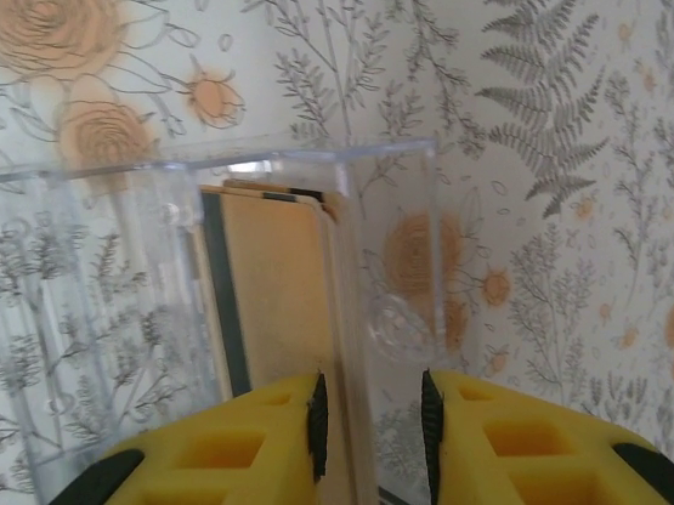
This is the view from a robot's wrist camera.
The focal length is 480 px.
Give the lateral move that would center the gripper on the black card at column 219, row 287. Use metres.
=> left by 0.039
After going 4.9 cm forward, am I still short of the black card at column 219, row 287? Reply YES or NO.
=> NO.
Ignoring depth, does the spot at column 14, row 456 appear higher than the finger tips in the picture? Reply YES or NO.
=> NO.
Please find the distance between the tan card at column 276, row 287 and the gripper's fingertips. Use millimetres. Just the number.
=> 32
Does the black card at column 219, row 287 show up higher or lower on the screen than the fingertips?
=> Higher.
